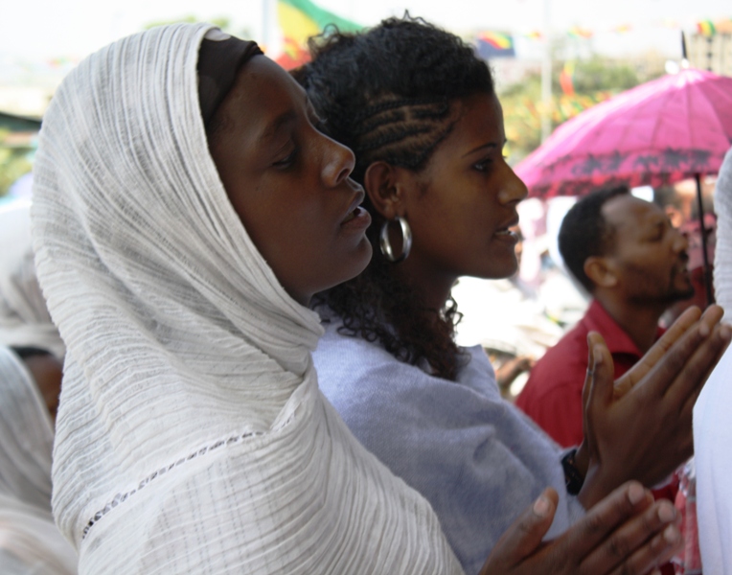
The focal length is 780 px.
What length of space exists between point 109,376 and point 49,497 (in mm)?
1166

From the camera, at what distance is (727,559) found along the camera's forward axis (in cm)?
126

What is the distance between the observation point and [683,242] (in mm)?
3387

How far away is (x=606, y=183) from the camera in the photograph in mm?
3990

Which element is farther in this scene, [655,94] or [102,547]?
[655,94]

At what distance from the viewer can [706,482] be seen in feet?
4.30

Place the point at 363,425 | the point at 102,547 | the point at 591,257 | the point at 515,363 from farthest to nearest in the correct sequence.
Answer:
the point at 515,363
the point at 591,257
the point at 363,425
the point at 102,547

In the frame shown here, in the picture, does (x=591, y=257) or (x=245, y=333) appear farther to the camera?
(x=591, y=257)

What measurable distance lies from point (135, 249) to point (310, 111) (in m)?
0.42

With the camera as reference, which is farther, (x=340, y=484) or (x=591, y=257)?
(x=591, y=257)

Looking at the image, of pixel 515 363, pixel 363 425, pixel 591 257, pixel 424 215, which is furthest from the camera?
pixel 515 363

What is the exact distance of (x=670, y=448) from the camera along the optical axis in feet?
5.90

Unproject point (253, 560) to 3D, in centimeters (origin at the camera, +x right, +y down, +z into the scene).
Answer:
(-15, 37, 108)

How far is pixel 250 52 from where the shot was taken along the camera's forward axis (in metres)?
1.34

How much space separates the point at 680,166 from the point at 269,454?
2.84 meters

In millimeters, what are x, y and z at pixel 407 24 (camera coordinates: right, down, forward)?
(109, -690, 2057)

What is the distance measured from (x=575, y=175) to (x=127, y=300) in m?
2.79

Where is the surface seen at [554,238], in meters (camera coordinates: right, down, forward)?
(1.19, -0.31, 4.96)

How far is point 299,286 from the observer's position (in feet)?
4.41

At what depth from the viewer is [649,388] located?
1.70m

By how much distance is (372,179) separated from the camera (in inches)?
75.4

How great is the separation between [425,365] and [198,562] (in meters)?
0.92

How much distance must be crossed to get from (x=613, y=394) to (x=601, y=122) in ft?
7.49
